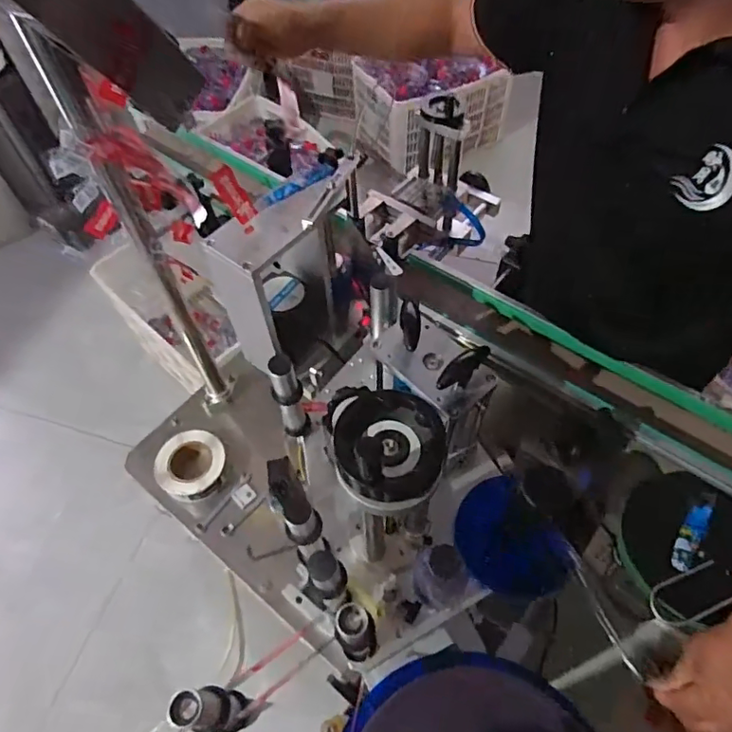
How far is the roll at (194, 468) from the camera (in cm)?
99.2
